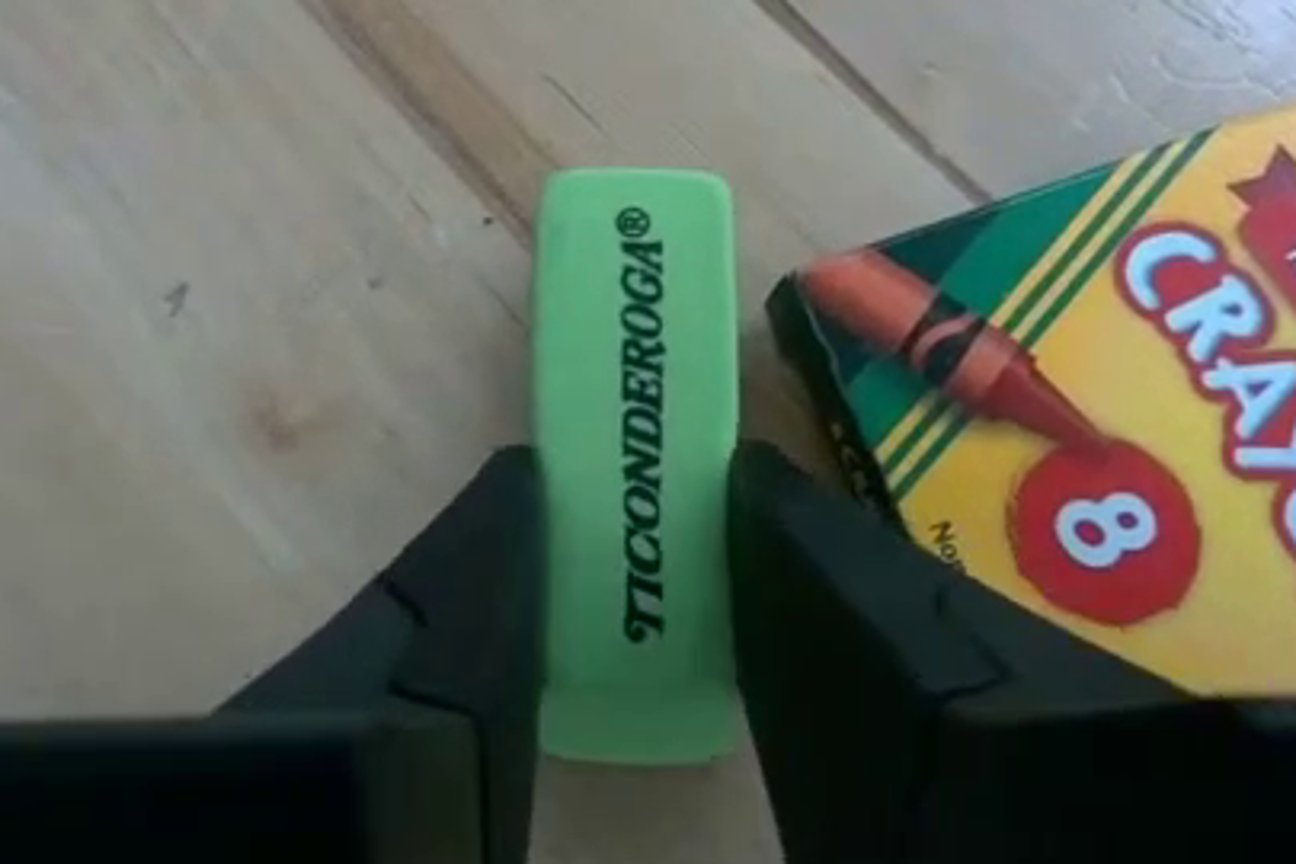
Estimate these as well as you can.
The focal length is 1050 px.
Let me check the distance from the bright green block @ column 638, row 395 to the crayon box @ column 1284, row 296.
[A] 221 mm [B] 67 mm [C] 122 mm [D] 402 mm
[B]
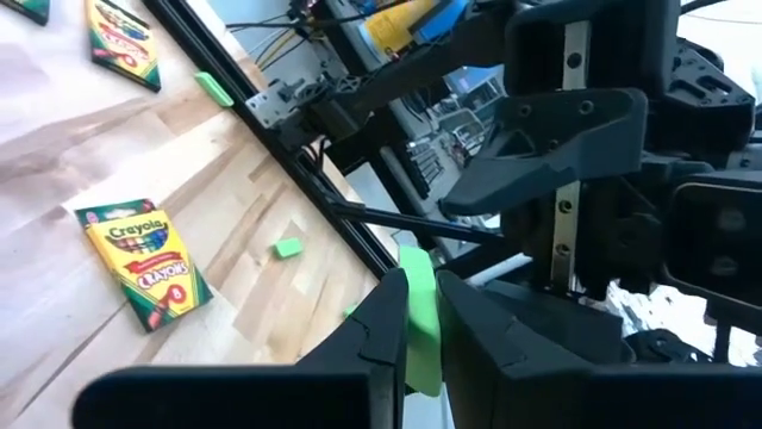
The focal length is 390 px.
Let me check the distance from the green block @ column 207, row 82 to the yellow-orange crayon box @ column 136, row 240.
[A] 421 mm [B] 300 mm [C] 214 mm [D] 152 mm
[B]
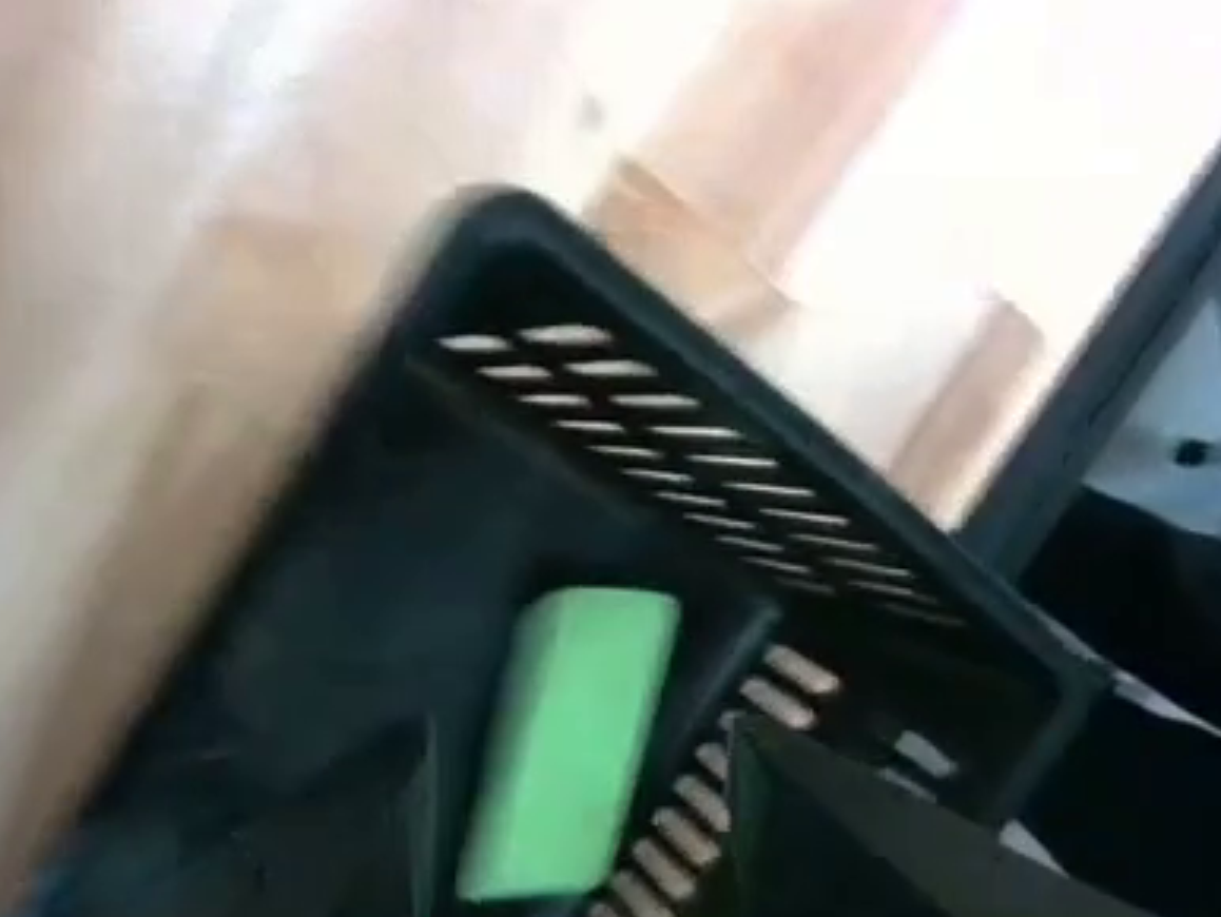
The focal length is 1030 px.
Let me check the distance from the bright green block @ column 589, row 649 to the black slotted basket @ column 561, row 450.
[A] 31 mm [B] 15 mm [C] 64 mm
[A]
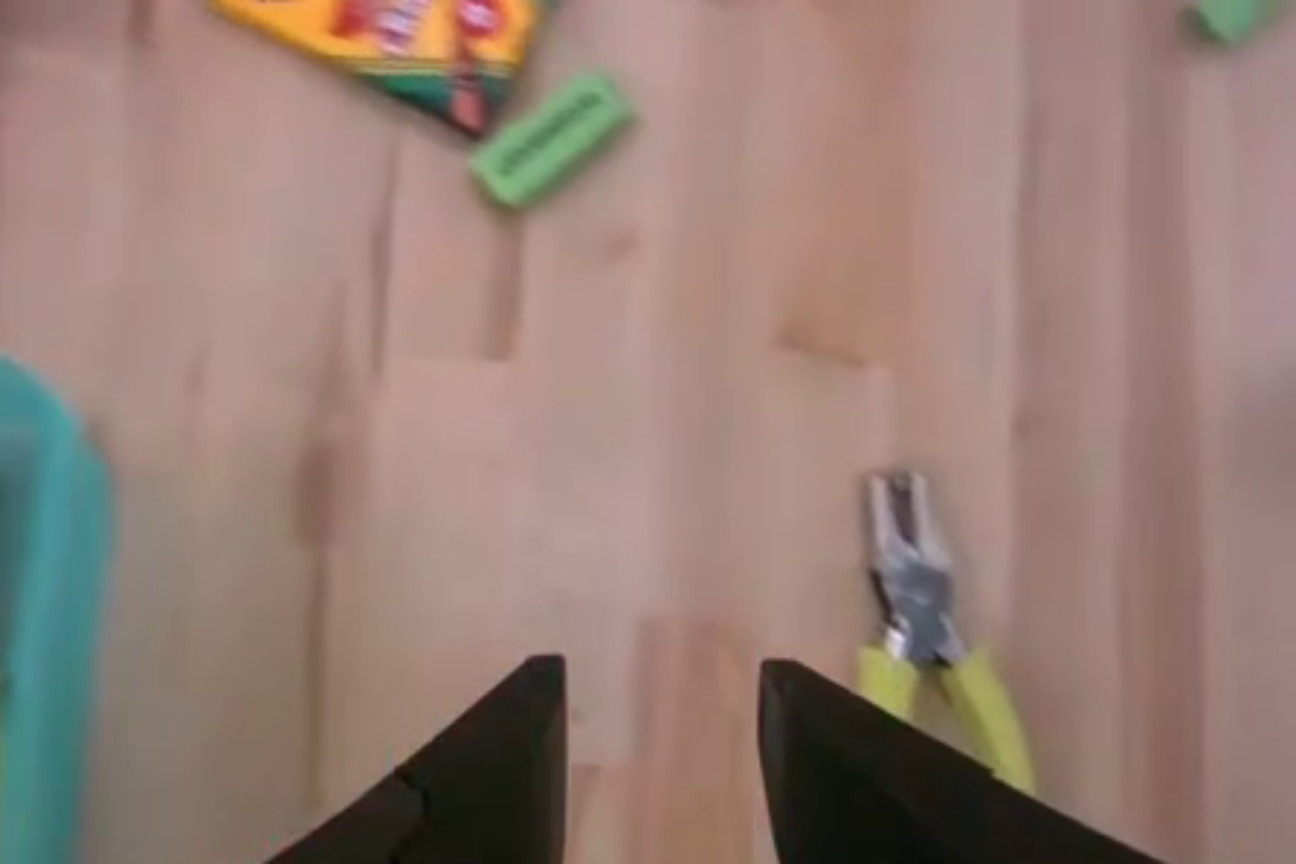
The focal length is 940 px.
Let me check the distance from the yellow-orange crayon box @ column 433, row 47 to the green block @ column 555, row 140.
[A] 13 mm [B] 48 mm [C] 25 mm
[B]
